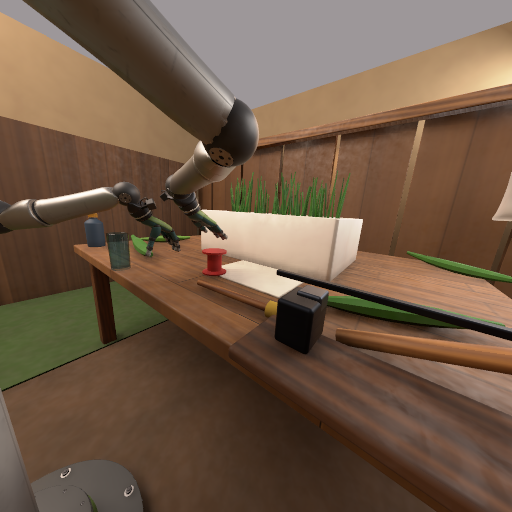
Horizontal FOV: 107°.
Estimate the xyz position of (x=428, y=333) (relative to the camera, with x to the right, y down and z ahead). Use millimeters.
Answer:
(427, 192, 467)

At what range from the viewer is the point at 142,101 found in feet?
7.772

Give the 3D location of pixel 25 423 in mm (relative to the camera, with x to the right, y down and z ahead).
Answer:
(-1019, 740, 835)

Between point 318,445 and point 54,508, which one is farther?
point 318,445

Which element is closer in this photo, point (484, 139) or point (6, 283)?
point (484, 139)

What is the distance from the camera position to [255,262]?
0.984 metres

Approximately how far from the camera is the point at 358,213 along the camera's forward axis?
183.4cm

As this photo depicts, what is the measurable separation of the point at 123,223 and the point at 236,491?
8.537ft

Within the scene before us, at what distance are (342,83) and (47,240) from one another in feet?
11.253

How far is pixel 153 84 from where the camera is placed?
0.723 ft

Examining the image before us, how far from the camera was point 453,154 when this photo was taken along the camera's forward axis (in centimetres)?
140.4

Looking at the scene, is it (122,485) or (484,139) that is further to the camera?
(484,139)

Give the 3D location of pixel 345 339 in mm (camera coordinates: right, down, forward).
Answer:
(182, 170, 385)

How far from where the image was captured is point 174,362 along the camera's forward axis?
47.56 inches

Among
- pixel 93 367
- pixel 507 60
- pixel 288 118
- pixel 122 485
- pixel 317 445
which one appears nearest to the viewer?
pixel 122 485

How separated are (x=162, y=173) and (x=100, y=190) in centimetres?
239.2

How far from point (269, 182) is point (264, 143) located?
0.430 metres

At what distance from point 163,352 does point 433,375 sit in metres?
1.410

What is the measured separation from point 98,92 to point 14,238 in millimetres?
1711

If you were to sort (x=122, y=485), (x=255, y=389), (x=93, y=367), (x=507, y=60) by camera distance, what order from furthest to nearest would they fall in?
(x=507, y=60), (x=93, y=367), (x=255, y=389), (x=122, y=485)

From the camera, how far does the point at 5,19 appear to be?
1534mm

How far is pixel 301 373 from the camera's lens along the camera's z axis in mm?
297

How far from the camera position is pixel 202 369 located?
116.8cm
